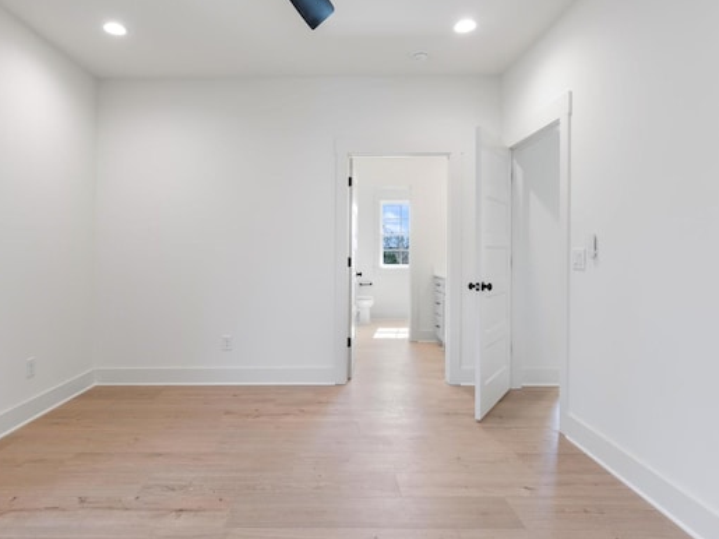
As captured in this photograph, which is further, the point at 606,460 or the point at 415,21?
the point at 415,21

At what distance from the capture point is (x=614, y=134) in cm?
232

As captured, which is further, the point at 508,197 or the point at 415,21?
the point at 508,197

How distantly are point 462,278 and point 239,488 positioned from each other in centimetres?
246

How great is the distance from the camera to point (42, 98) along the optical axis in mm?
2959

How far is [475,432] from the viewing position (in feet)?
9.24

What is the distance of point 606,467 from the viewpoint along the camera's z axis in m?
2.37

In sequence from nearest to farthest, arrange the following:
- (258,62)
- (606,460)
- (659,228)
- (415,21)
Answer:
(659,228), (606,460), (415,21), (258,62)

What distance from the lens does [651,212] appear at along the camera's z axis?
2.07m

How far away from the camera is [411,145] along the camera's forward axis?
377 centimetres

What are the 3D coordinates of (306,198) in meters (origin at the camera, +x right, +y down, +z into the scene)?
(-0.45, -0.59, 3.76)

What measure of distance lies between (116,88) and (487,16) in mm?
2935

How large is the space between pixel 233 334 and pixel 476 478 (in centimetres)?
226

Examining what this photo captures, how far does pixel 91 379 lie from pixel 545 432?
3443 millimetres

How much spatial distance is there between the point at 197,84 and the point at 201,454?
287 centimetres

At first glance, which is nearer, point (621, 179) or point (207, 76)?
point (621, 179)

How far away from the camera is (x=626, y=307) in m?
2.25

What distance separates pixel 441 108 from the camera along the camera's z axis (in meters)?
3.78

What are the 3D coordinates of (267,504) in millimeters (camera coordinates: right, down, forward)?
(-399, 1010, 1956)

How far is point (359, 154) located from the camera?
3783 millimetres

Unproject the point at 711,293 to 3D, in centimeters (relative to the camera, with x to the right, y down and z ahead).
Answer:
(130, 9, 176)

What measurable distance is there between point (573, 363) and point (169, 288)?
3025 millimetres

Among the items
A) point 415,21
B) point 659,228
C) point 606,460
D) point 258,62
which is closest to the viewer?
point 659,228
